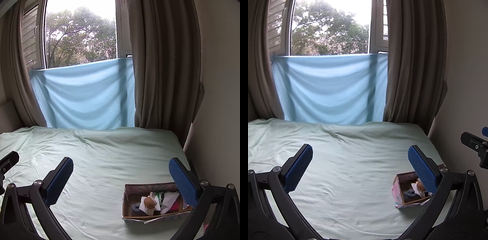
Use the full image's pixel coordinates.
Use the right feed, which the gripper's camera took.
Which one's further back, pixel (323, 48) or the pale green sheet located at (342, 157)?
pixel (323, 48)
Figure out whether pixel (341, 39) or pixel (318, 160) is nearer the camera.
pixel (318, 160)
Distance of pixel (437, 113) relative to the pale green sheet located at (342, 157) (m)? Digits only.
0.887
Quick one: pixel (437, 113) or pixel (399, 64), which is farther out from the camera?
pixel (437, 113)
